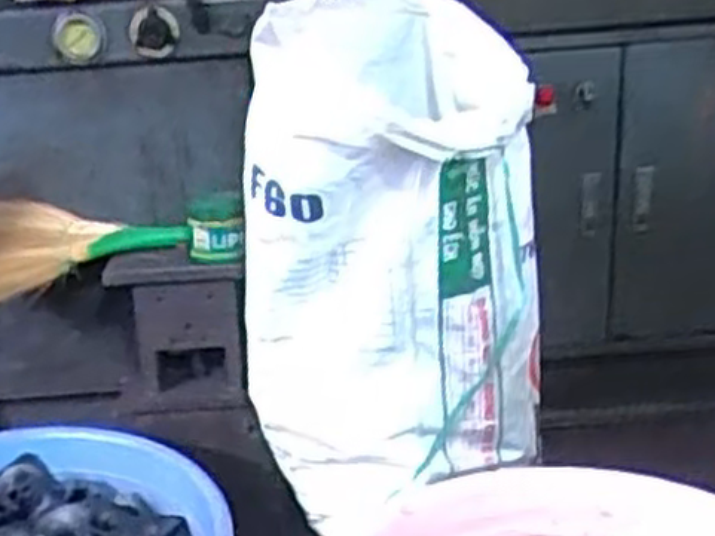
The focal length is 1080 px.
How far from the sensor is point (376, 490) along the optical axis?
1.554 metres

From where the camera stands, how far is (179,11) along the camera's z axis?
1.704m

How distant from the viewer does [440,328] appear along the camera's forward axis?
144.7 centimetres

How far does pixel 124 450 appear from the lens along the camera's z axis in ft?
5.349

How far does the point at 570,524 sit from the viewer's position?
0.940m

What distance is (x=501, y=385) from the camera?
1469 mm

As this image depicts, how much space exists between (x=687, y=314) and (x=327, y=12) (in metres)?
0.967

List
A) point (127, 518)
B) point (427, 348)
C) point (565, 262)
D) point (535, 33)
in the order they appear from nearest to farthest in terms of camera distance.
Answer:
1. point (427, 348)
2. point (127, 518)
3. point (535, 33)
4. point (565, 262)

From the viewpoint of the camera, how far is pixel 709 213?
198.5 centimetres

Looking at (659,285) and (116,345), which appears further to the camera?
(659,285)

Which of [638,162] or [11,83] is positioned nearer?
[11,83]

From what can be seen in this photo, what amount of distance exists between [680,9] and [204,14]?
0.778 meters

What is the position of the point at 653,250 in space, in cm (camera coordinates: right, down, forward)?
(53.7, -3.2, 200.0)

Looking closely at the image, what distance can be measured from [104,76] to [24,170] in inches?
7.74

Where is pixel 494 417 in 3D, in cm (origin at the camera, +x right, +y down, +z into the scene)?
(18.9, 20.9, 150.7)

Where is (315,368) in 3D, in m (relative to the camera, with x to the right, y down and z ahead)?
(-0.060, 0.144, 1.530)

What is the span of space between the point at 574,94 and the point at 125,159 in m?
0.765

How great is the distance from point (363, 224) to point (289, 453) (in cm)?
39.7

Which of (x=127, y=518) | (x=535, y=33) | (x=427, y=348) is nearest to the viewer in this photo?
(x=427, y=348)

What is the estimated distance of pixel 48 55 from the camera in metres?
1.656

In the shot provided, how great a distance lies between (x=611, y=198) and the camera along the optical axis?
195.8 centimetres

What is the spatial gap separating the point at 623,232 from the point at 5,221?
1085 millimetres

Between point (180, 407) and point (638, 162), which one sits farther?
point (638, 162)
